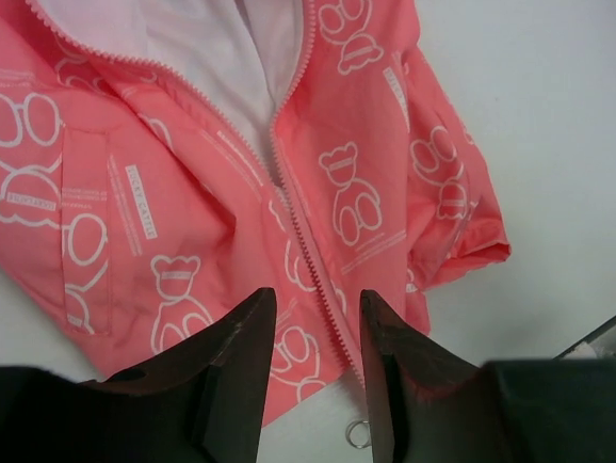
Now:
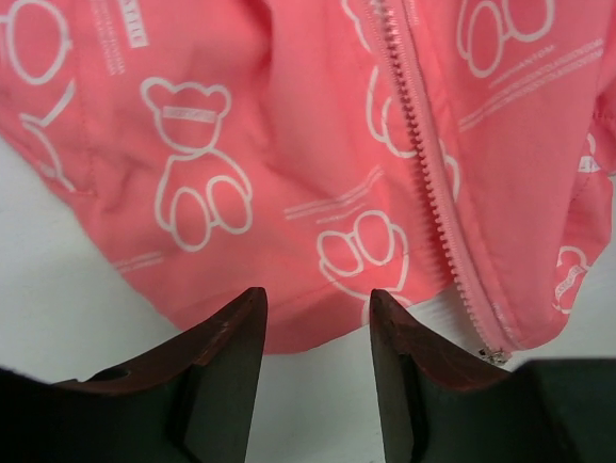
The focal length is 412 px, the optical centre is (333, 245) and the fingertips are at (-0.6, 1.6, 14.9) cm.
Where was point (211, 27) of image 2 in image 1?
[193, 223]
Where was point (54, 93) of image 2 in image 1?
[94, 269]
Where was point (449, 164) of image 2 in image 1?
[338, 294]
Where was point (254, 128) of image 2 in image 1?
[214, 280]
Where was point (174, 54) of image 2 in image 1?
[171, 241]
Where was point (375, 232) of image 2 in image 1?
[296, 341]
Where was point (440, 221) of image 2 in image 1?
[337, 328]
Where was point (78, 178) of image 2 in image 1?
[99, 324]
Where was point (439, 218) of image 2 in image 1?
[336, 326]
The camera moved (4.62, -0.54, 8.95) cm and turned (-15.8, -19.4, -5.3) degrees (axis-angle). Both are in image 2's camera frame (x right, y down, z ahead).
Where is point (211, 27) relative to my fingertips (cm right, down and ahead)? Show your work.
Match in image 1: (193, 223)
Lens distortion: small
With the camera's turn undone = (193, 223) rotated by (15.8, 19.4, 5.3) degrees = (343, 101)
Shift in x = 343 − 211 = 132 px
Pixels from centre = 343 − 333 = 10 px
Depth = (focal length × move right − pixels from centre × move ahead) / shift = (412 × 4.62 − 10 × 8.95) / 132 = (1903.44 − 89.5) / 132 = 1813.94 / 132 = 13.7 cm
Right of the camera = (x − centre x) × depth / focal length = (211 − 333) × 13.7 / 412 = -4.1 cm
Down from the camera = (y − centre y) × depth / focal length = (27 − 245) × 13.7 / 412 = -7.2 cm
Offset = (right, down, depth) − fingertips = (-4.1, -7.2, 13.7) − (-0.6, 1.6, 14.9) = (-3.5, -8.8, -1.2) cm
Would closing now pinch that exact spot? no
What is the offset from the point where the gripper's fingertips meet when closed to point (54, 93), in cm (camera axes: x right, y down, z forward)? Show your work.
Match in image 1: (94, 269)
Lens distortion: small
With the camera's turn undone = (94, 269) rotated by (15.8, 19.4, 5.3) degrees = (256, 143)
Shift in x = 256 − 54 = 202 px
Pixels from centre = 256 − 333 = -77 px
Depth = (focal length × move right − pixels from centre × move ahead) / shift = (412 × 4.62 − (-77) × 8.95) / 202 = (1903.44 − (-689.15)) / 202 = 2592.59 / 202 = 12.8 cm
Right of the camera ≈ -8.8 cm
Down from the camera ≈ -4.8 cm
Offset = (right, down, depth) − fingertips = (-8.8, -4.8, 12.8) − (-0.6, 1.6, 14.9) = (-8.2, -6.4, -2.1) cm
Would closing now pinch that exact spot? no
